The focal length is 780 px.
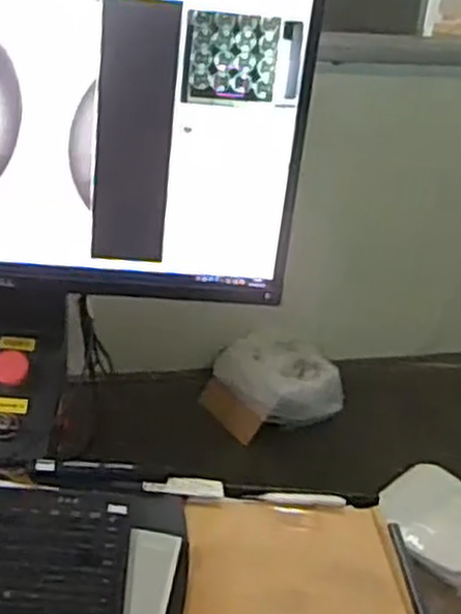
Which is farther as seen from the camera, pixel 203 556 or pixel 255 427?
pixel 255 427

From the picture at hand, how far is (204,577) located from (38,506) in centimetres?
16.4

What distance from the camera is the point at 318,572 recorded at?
713 millimetres

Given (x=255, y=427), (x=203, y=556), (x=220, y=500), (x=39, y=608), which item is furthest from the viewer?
(x=255, y=427)

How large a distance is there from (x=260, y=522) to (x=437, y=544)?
1008 mm

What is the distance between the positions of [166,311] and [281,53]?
66.10 inches

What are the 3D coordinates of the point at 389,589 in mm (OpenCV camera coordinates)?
(139, 251, 705)

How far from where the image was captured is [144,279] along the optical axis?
0.775 metres

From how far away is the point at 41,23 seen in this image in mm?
647

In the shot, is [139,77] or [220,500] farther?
[220,500]

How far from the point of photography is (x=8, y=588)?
629 millimetres

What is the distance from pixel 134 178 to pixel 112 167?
0.022 m

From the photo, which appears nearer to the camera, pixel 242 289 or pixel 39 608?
pixel 39 608

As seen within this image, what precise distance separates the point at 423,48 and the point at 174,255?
1.736 meters

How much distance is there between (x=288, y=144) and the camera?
724 mm

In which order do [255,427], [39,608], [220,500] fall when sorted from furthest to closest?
[255,427] > [220,500] > [39,608]

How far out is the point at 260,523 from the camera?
0.757 metres

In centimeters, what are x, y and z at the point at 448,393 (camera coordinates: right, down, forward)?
(73.9, 29.7, 272.7)

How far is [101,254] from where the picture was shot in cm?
74.1

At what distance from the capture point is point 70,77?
2.199ft

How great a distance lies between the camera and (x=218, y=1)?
0.663m

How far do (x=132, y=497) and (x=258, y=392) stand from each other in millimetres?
1561

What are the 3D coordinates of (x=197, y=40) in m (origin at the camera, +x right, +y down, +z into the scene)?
(-0.030, -0.230, 0.670)
